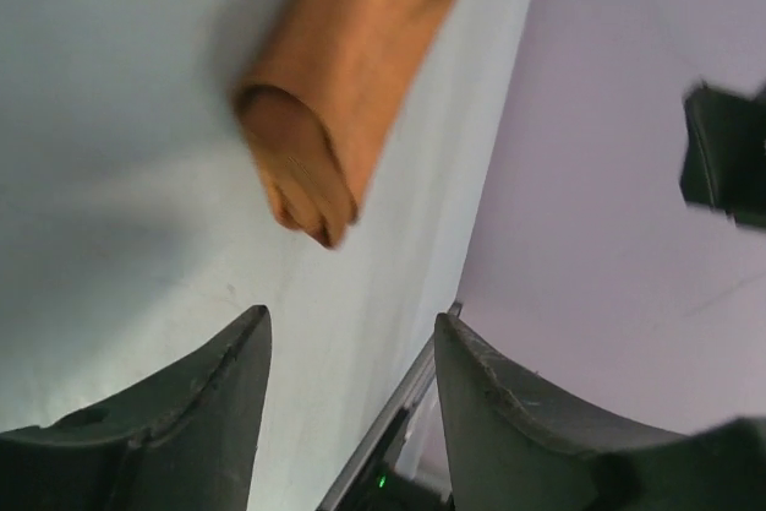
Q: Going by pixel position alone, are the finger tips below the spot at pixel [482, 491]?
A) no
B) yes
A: A
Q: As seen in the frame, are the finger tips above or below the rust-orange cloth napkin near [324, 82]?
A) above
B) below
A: B
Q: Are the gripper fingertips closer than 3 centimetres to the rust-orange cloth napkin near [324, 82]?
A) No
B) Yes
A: A
